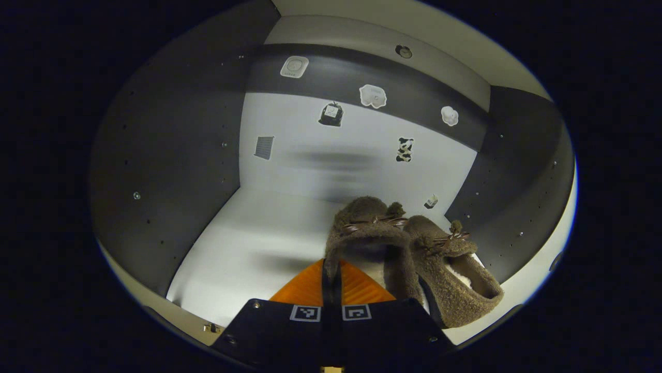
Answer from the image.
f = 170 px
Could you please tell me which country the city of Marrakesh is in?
Morocco
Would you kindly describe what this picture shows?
A fisheye view shows a gripper with orange fingers and two fuzzy brown slippers inside a grey and white enclosure with small pictures or stickers on its back wall.
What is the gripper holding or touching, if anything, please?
The gripper appears to be holding a fuzzy brown slipper.
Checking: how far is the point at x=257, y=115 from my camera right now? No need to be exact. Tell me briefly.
Looks like 9 inches.
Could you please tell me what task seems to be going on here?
Handling a pair of slippers
